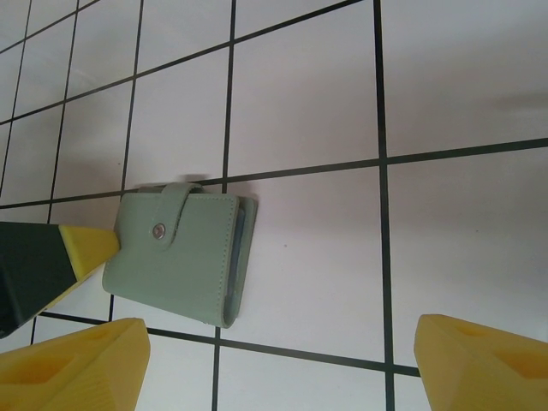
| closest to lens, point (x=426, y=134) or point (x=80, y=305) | Point (x=426, y=134) |
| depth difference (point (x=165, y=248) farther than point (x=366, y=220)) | 4.0 cm |
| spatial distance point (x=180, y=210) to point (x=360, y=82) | 13.0 cm |
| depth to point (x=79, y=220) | 28.8 cm |
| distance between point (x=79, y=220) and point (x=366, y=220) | 24.3 cm |
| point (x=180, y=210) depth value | 21.0 cm |
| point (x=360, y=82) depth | 18.7 cm |
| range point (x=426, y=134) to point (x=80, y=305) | 27.8 cm |
